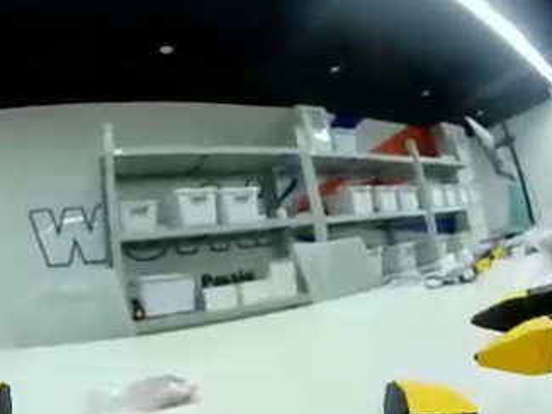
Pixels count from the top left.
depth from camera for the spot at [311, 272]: 1.42m or so.
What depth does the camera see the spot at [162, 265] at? The depth is 2.66m.
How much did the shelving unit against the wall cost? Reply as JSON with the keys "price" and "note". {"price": null, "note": "The photo doesn't show what the shelving cost, so I can't tell."}
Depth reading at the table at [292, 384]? I'd estimate 0.38m.
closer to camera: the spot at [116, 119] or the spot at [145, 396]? Going with the spot at [145, 396].
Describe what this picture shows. A slightly blurry view across a white tabletop toward grey shelves holding white bins against a pale wall with lettering, under a dark ceiling, with yellow and black gripper parts at the edge.
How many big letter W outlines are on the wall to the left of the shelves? Just one
